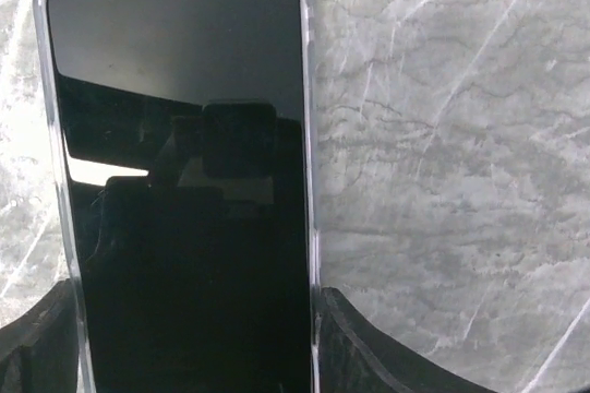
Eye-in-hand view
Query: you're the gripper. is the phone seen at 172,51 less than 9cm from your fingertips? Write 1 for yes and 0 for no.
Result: 1
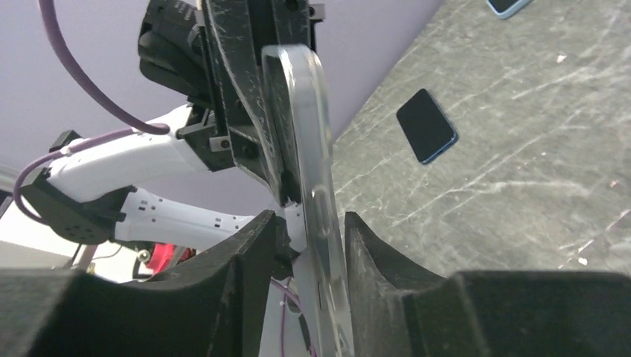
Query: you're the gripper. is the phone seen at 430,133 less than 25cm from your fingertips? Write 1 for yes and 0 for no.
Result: 0
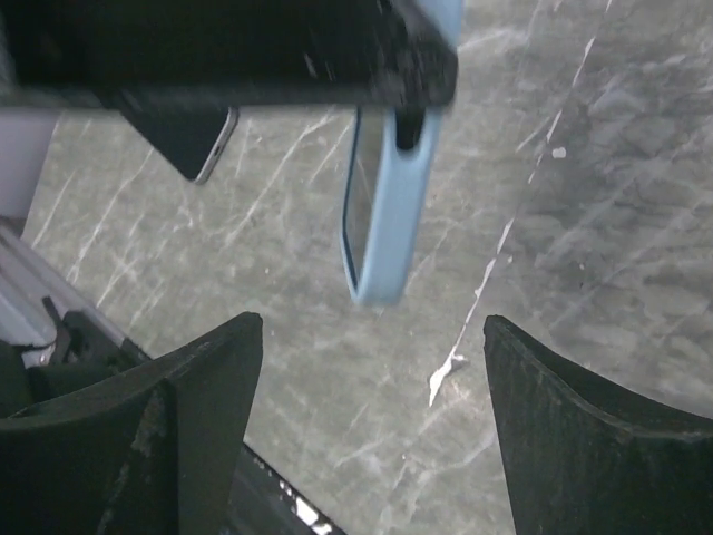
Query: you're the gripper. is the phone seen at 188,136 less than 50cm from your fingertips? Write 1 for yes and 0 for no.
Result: 1
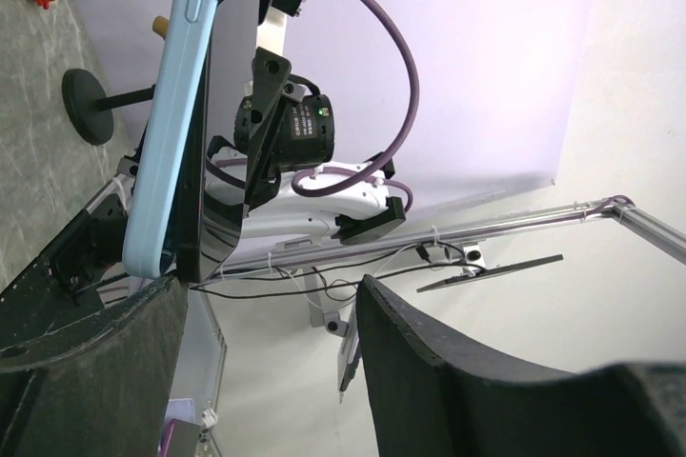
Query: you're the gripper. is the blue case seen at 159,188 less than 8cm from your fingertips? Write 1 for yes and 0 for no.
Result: 1
